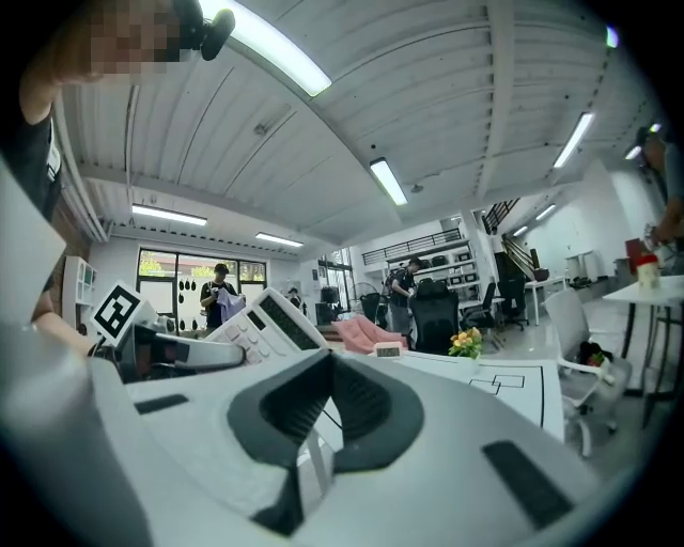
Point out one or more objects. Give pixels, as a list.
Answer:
- calculator (262, 326)

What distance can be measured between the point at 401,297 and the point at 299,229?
8.535ft

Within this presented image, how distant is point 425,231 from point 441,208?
152.61 inches

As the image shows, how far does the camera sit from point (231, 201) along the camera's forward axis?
2.305m

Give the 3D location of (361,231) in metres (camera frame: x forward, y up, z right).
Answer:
(4.347, 1.164, 0.785)

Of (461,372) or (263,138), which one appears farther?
(263,138)

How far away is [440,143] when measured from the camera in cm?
158.8

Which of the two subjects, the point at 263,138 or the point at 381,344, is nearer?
the point at 381,344

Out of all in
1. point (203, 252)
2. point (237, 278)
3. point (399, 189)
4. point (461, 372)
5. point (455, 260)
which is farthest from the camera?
point (237, 278)

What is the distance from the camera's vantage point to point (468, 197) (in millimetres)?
2807

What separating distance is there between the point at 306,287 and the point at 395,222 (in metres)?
3.524

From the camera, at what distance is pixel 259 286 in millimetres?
4849

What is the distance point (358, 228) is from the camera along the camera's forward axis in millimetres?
4130

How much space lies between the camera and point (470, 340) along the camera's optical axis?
0.398 metres

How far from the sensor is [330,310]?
547.5 cm

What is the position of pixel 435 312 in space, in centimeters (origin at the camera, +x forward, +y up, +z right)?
(149.3, -40.9, 106.4)

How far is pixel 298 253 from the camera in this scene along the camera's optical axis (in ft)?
18.180

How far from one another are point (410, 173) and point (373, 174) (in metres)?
0.686
